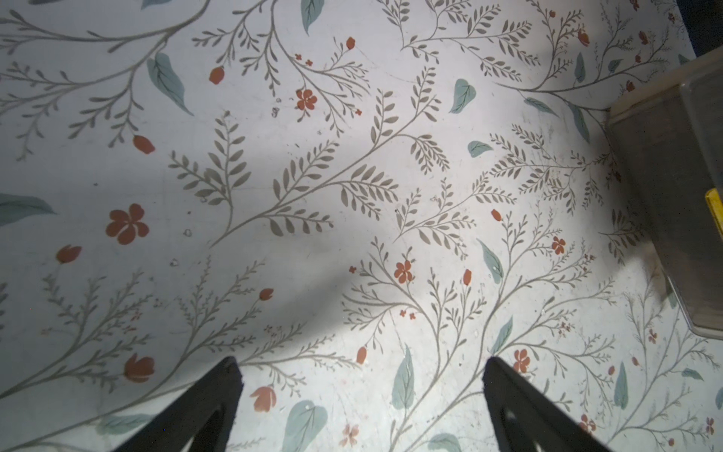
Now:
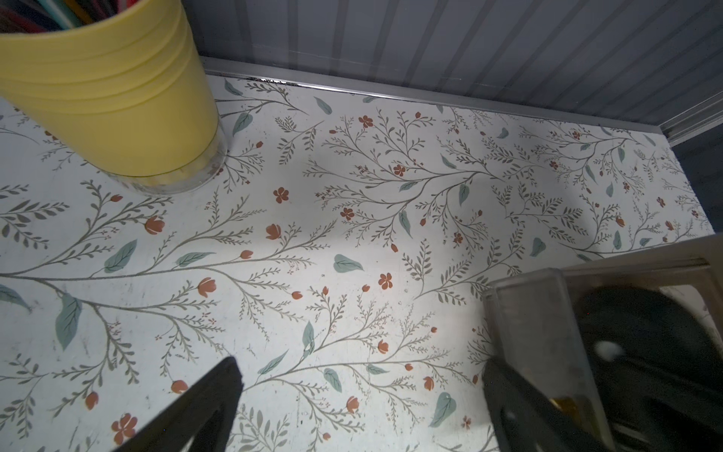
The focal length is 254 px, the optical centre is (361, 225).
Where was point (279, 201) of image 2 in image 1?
out of view
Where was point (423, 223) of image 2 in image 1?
[216, 77]
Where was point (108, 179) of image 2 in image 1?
out of view
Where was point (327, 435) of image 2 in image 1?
out of view
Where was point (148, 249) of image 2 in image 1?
out of view
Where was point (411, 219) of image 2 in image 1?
[185, 71]
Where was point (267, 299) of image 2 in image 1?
out of view
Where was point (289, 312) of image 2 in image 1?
out of view
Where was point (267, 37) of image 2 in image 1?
out of view
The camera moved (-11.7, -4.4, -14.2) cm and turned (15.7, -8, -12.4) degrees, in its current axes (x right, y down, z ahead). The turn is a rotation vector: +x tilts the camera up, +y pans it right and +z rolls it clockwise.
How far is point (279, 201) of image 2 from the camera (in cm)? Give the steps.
Match in image 1: out of view, so can't triangulate
Depth ≈ 27.0 cm
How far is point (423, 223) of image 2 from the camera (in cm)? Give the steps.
Match in image 1: (216, 77)
Lens distortion: small, but non-square pixels can throw off triangulation
Depth ≈ 30.3 cm
